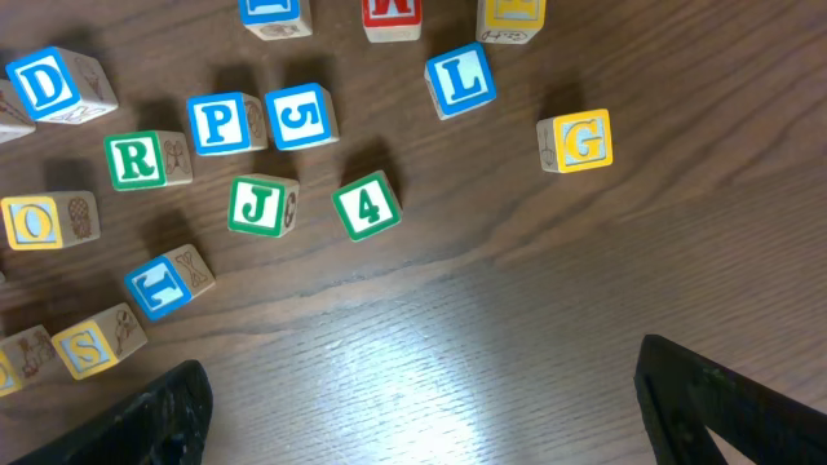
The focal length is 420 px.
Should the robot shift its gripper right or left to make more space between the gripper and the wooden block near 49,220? Right
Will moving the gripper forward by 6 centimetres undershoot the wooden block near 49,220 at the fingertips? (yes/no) Yes
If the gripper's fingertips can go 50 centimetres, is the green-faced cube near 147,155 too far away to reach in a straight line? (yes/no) No
